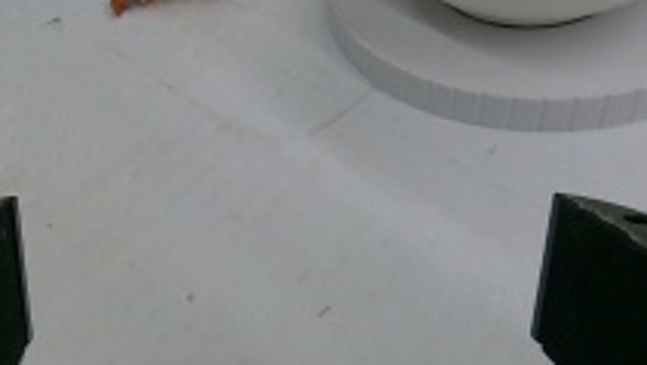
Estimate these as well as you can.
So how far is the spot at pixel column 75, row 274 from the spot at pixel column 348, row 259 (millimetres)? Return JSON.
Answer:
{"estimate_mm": 95}
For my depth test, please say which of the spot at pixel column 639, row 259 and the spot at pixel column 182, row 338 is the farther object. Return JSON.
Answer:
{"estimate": "spot at pixel column 182, row 338"}
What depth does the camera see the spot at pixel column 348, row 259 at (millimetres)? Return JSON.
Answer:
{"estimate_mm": 223}
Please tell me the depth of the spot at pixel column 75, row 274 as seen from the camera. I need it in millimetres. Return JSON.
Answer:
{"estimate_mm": 225}
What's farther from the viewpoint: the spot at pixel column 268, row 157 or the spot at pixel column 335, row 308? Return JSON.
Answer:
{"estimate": "spot at pixel column 268, row 157"}
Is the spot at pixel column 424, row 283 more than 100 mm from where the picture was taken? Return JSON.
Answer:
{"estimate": true}
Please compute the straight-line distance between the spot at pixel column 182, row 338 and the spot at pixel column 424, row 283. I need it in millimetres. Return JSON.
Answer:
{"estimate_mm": 78}
